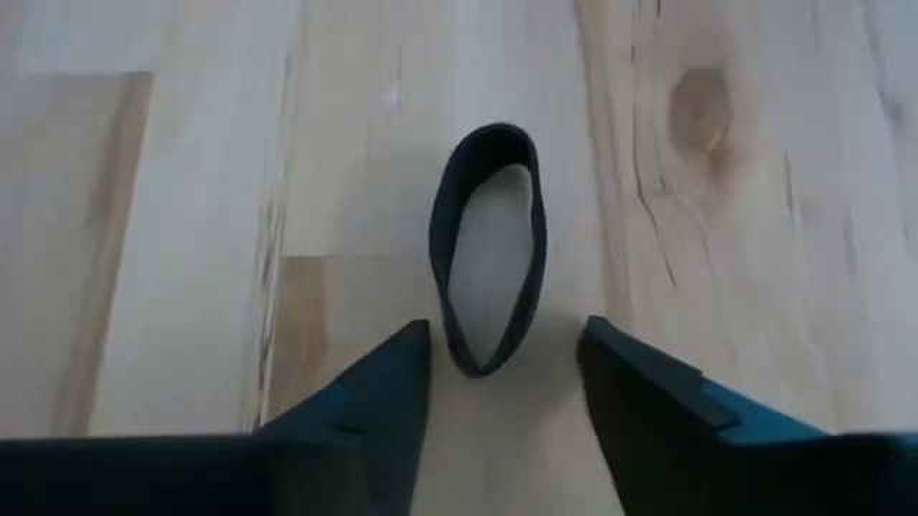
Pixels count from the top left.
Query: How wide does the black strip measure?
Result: ~2.9 cm.
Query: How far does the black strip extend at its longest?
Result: ~6.0 cm.
